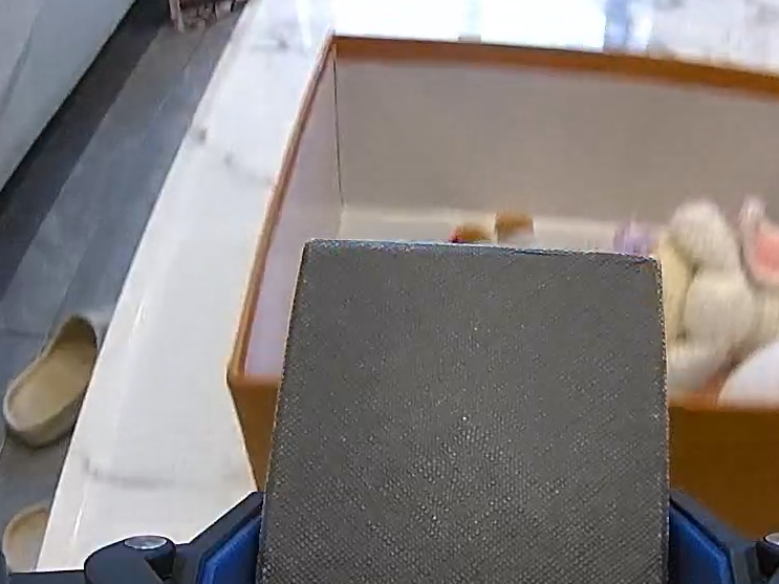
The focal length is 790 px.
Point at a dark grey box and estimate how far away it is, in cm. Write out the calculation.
Position in the image: (468, 468)
Opposite edges: (274, 429), (667, 451)
Span in the image = √((667 - 274)² + (451 - 429)²) = 394 px
Real span ≈ 6.4 cm
Distance = focal length · real span / span in the image = 790 · 6.4 / 394 = 12.8 cm
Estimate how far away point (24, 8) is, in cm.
84.4
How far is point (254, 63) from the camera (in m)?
0.552
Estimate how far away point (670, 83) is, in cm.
37.4
